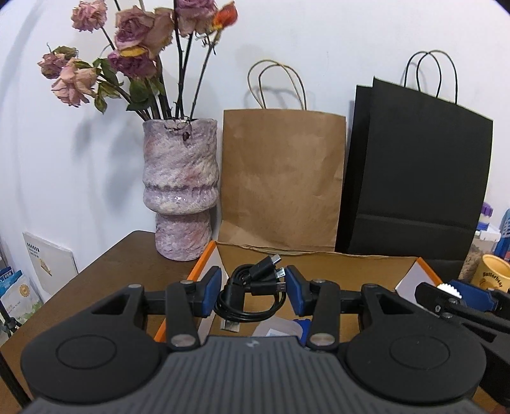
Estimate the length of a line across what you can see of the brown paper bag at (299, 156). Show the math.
Actual size: about 20.3 cm
Edges: (222, 151), (343, 160)
Apparent size = sqrt((343 - 222)^2 + (160 - 151)^2) = 121 px
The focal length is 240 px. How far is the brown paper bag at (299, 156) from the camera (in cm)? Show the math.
Distance from the camera = focal length * actual size / apparent size = 240 * 20.3 / 121 = 40.3 cm
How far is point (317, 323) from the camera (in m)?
0.068
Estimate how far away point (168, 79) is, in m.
0.407
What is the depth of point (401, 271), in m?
0.322
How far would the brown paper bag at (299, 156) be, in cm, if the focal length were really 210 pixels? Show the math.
Distance from the camera = focal length * actual size / apparent size = 210 * 20.3 / 121 = 35.2 cm
